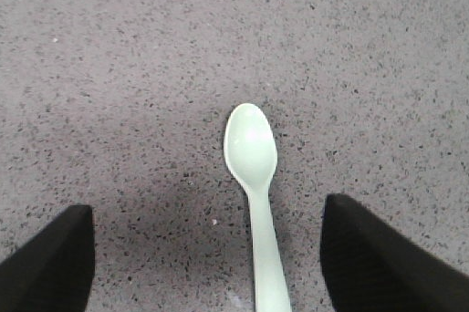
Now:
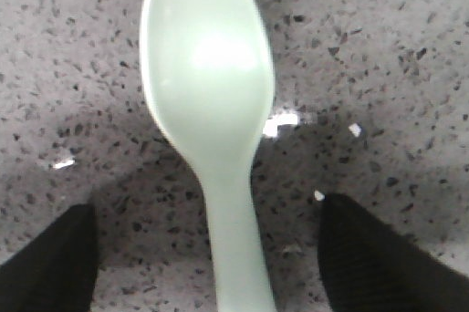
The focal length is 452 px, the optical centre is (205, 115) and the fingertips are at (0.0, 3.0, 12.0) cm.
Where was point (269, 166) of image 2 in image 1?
[275, 196]
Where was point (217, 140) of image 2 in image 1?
[253, 175]
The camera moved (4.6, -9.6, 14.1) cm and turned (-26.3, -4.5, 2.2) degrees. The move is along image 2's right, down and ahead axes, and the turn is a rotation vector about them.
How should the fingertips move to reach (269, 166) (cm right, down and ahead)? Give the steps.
Same point in image 1: (275, 196)
Lens distortion: small
Without the rotation = (275, 196) rotated by (26.3, 4.5, -2.2) degrees = (314, -20)
Disparity in y = -20 − 166 = -186 px
Pixels from centre = -20 − 115 = -135 px
Depth = (focal length × move down − pixels from centre × move ahead) ÷ disparity = (452 × (-9.6) − (-135) × 14.1) ÷ (-186) = (-4339.2 − (-1903.5)) ÷ (-186) = -2435.7 ÷ (-186) = 13.1 cm
Right of the camera = (x − centre x) × depth ÷ focal length = (269 − 205) × 13.1 ÷ 452 = 1.9 cm
Down from the camera = (y − centre y) × depth ÷ focal length = (166 − 115) × 13.1 ÷ 452 = 1.5 cm
From the fingertips = (right, down, depth) − fingertips = (1.9, 1.5, 13.1) − (0.0, 3.0, 12.0) = (1.9, -1.5, 1.1) cm
Between the fingers? no
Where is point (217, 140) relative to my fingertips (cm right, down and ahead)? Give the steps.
Same point in image 1: (253, 175)
Lens distortion: small
Without the rotation = (253, 175) rotated by (26.3, 4.5, -2.2) degrees = (291, -42)
Disparity in y = -42 − 140 = -182 px
Pixels from centre = -42 − 115 = -157 px
Depth = (focal length × move down − pixels from centre × move ahead) ÷ disparity = (452 × (-9.6) − (-157) × 14.1) ÷ (-182) = (-4339.2 − (-2213.7)) ÷ (-182) = -2125.5 ÷ (-182) = 11.7 cm
Right of the camera = (x − centre x) × depth ÷ focal length = (217 − 205) × 11.7 ÷ 452 = 0.3 cm
Down from the camera = (y − centre y) × depth ÷ focal length = (140 − 115) × 11.7 ÷ 452 = 0.6 cm
From the fingertips = (right, down, depth) − fingertips = (0.3, 0.6, 11.7) − (0.0, 3.0, 12.0) = (0.3, -2.4, -0.3) cm
Between the fingers? no
